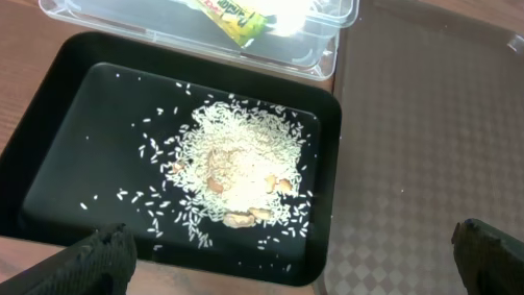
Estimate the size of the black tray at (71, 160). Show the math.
Physical size ≈ 27.1 cm
Edge pixels: (17, 128), (333, 183)
Apparent size = √((333 − 17)² + (183 − 128)²) = 321 px
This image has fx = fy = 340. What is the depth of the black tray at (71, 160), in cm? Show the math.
Depth = focal length × physical size / apparent size = 340 × 27.1 / 321 = 28.7 cm
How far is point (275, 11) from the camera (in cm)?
31.3
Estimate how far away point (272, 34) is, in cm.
34.9
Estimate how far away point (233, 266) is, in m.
0.299
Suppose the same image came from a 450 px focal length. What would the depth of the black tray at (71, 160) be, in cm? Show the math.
Depth = focal length × physical size / apparent size = 450 × 27.1 / 321 = 38.0 cm
